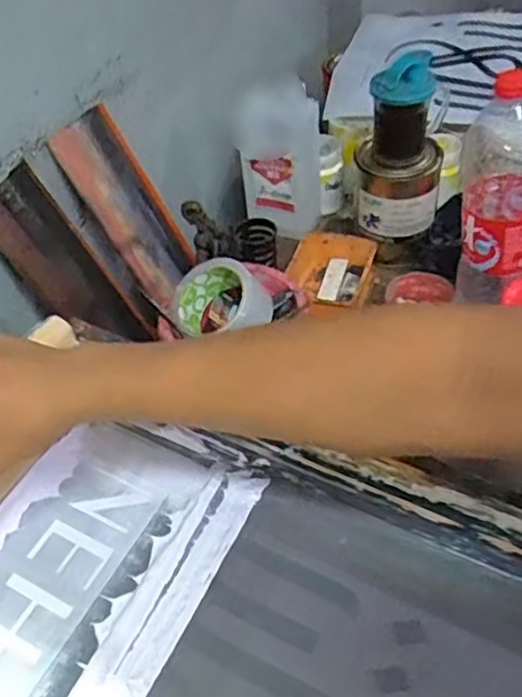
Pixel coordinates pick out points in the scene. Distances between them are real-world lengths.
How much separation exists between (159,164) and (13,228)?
0.410 m

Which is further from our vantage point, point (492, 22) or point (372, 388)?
point (492, 22)

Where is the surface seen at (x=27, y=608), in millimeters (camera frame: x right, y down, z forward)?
(-164, 183, 477)

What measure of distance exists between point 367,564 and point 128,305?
0.429 meters

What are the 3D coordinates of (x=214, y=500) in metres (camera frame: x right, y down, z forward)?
(-0.036, 0.117, 0.526)

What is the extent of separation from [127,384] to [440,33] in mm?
878

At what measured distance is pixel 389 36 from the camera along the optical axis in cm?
108.0

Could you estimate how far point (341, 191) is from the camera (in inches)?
39.79

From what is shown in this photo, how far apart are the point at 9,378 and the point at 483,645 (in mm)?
344

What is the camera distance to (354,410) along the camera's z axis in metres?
0.349

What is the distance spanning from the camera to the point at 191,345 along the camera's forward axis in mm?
380

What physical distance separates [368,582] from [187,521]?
139mm

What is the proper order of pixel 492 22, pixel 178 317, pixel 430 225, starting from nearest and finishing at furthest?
pixel 178 317 → pixel 430 225 → pixel 492 22

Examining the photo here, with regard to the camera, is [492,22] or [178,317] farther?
[492,22]

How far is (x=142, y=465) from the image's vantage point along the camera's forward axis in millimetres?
555

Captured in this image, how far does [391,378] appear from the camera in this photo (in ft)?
1.100

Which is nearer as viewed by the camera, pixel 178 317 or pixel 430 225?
pixel 178 317

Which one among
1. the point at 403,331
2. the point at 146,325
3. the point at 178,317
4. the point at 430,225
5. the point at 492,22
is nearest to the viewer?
the point at 403,331

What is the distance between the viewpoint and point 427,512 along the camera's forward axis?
0.475m

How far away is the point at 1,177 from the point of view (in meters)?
0.693

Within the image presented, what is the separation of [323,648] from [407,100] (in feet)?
1.911

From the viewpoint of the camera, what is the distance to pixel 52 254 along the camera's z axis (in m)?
0.712

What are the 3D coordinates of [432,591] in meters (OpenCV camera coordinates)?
(0.117, 0.167, 0.475)
